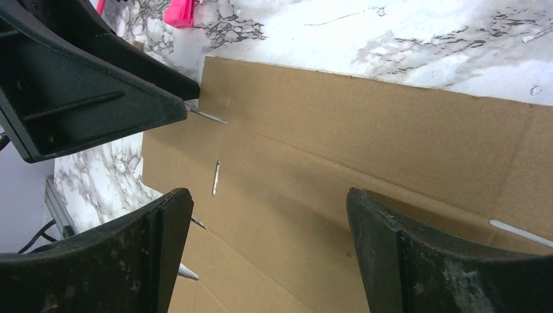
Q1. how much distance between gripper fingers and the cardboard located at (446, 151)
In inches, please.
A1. about 3.4 inches

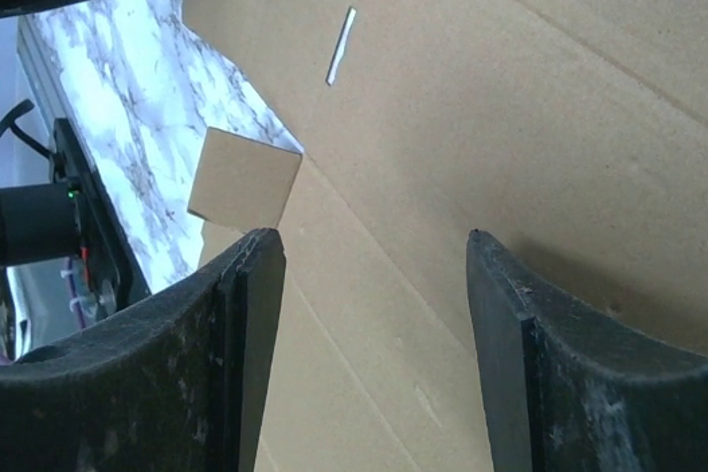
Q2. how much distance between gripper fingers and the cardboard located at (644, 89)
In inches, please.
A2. about 2.9 inches

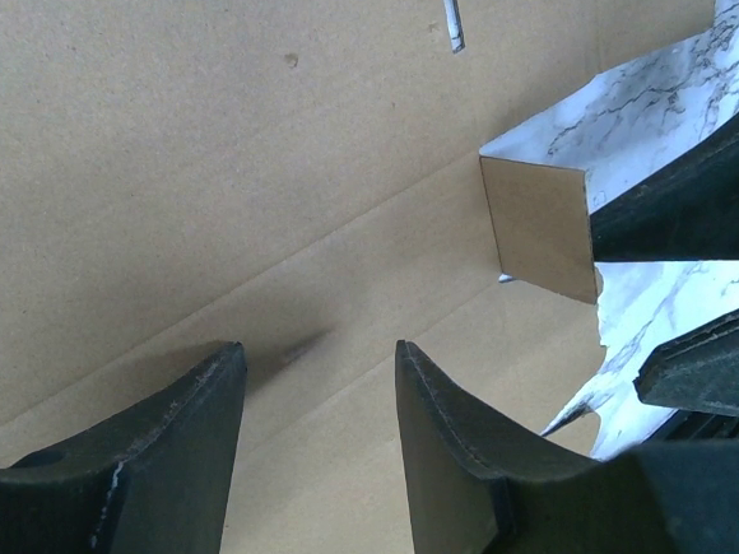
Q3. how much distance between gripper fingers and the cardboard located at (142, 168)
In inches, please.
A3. about 2.5 inches

